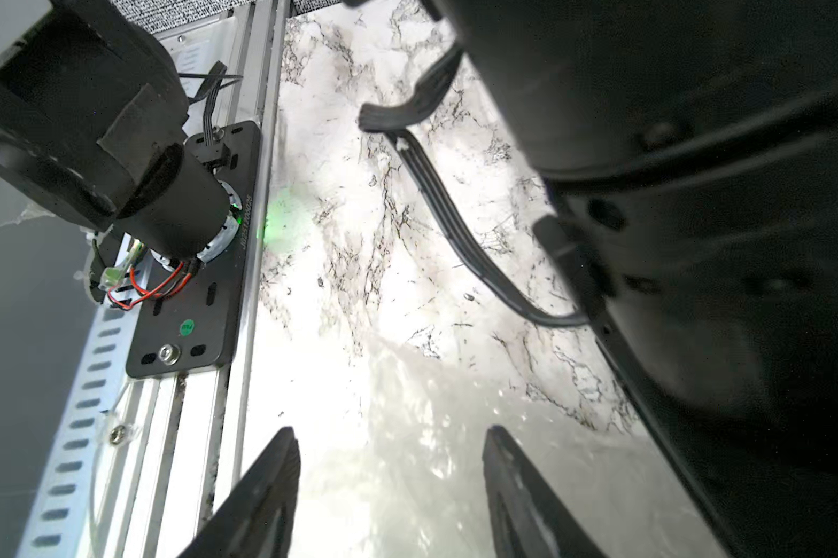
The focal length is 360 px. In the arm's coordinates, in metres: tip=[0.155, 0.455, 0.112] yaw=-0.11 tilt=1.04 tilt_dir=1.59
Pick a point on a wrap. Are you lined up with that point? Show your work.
Wrap: at (424, 469)
Spot straight below the gripper: (435, 471)
Offset right in the image ≈ -0.005 m
Offset up in the image ≈ 0.001 m
Image right, in the arm's axes = (cos(yaw), sin(yaw)) = (cos(-0.11), sin(-0.11)) = (0.994, -0.110)
Image up, in the arm's axes = (-sin(yaw), cos(yaw)) = (0.110, 0.994)
Move = offset right × image right + offset up × image up = -0.005 × (0.994, -0.110) + 0.001 × (0.110, 0.994) = (-0.005, 0.002) m
Goal = tip + move = (0.155, 0.455) + (-0.005, 0.002) = (0.150, 0.457) m
Length of the move = √((-0.005)² + 0.002²) = 0.005 m
Lined up (within 0.02 m)? 0.005 < 0.02, so yes
